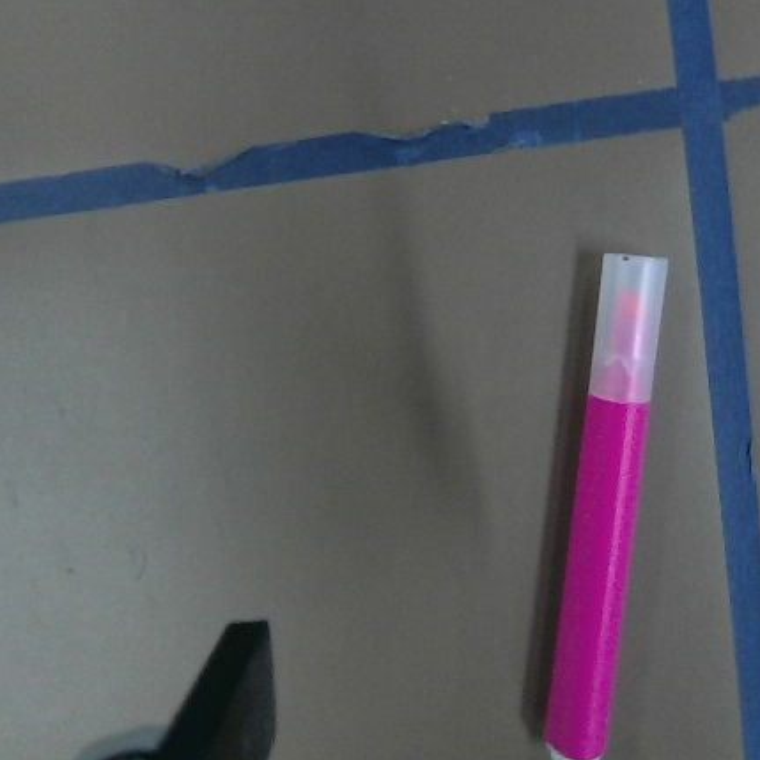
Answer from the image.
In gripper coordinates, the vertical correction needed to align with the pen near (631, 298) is 6.5 centimetres up.
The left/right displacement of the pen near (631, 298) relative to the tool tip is 3.0 centimetres to the right.
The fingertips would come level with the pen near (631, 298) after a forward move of 4.5 centimetres.
